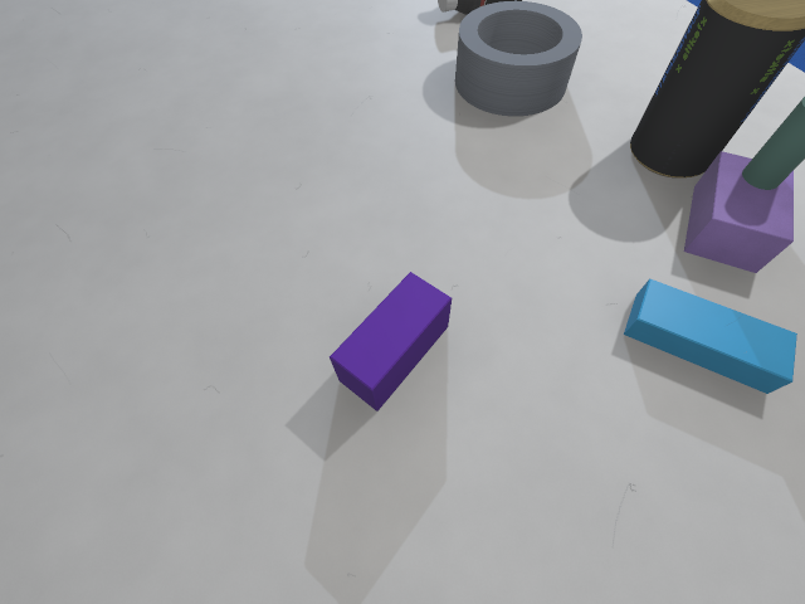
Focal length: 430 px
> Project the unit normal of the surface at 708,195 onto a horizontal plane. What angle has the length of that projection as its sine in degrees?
90
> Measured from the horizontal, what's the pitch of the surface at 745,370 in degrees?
89
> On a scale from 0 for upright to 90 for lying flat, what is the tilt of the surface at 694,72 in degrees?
0
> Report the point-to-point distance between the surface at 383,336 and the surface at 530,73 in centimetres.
27.4
